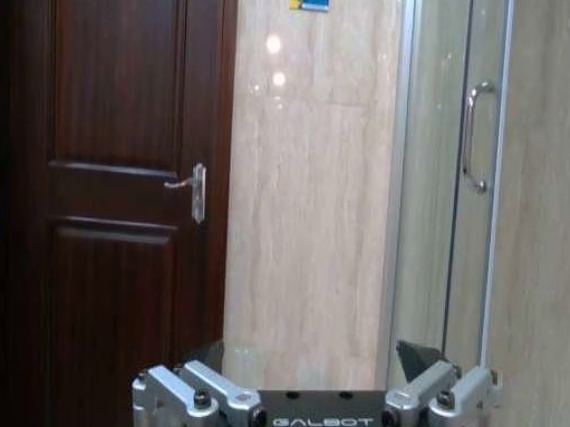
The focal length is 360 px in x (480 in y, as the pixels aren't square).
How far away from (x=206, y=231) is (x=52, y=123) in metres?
0.596

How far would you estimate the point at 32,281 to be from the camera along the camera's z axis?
1268mm

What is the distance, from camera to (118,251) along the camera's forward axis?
50.18 inches

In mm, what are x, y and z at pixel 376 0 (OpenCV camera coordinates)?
(298, -519, 1183)

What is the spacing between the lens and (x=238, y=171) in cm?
117.7

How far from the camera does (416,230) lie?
1156 millimetres

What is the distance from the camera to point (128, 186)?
1.272 meters

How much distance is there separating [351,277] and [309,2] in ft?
2.247

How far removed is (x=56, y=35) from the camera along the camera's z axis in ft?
4.136

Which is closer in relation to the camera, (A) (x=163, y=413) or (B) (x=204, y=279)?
(A) (x=163, y=413)

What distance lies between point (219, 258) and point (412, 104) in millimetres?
721

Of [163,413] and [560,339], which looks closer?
[163,413]

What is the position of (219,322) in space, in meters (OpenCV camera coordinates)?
(-0.213, 0.266, 1.164)

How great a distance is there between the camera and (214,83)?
1164 millimetres

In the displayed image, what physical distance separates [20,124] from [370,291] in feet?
4.167

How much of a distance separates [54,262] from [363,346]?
3.595 ft

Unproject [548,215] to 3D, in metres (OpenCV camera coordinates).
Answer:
(0.909, 0.006, 1.217)

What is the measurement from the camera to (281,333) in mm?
1193

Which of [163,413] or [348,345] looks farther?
[348,345]

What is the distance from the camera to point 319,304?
1196 mm

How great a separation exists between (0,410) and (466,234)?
1.539 meters
